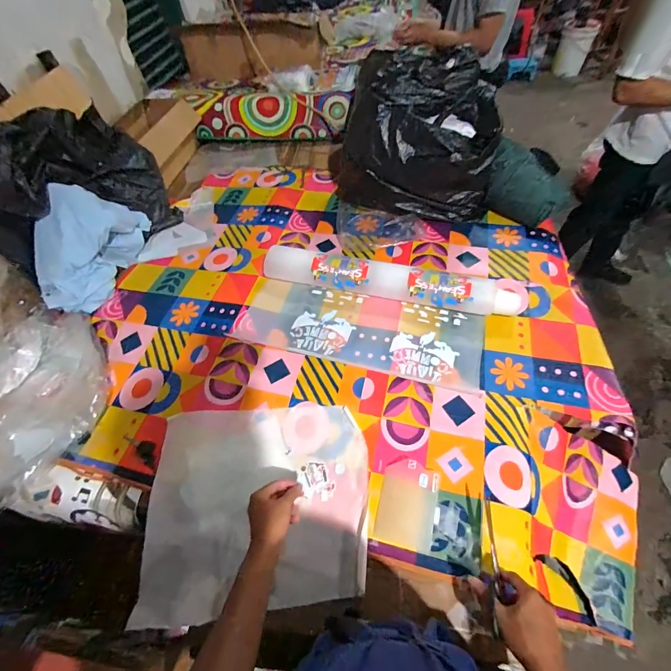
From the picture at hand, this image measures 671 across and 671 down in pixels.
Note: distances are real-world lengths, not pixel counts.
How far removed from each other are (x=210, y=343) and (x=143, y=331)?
207mm

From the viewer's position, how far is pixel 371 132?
1030 mm

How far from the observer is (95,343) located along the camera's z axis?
0.887 meters

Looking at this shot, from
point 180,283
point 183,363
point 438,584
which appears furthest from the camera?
point 180,283

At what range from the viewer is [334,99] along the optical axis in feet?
4.569

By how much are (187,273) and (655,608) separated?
1.789m

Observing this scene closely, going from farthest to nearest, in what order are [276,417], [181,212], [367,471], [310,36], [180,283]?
[310,36], [181,212], [180,283], [276,417], [367,471]

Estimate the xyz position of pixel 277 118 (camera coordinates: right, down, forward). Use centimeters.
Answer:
(-24.4, -90.7, 141.4)

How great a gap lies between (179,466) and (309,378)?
319 millimetres

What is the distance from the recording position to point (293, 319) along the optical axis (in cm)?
89.0

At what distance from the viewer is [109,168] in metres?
1.050

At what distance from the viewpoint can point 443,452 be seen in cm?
69.2

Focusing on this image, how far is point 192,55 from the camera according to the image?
1515mm

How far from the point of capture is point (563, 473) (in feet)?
2.418

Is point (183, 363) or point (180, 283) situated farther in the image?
point (180, 283)

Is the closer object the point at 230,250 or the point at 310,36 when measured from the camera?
the point at 230,250

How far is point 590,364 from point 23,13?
6.086 ft

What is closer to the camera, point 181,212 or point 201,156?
point 181,212

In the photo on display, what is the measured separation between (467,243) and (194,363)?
32.79 inches

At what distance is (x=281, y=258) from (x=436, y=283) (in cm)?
42.4

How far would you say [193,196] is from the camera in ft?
4.186

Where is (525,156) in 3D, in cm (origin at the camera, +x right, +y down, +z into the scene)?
(56.6, -53.1, 100.6)

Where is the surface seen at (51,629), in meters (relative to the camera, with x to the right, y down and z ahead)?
(-0.508, 0.526, 0.606)
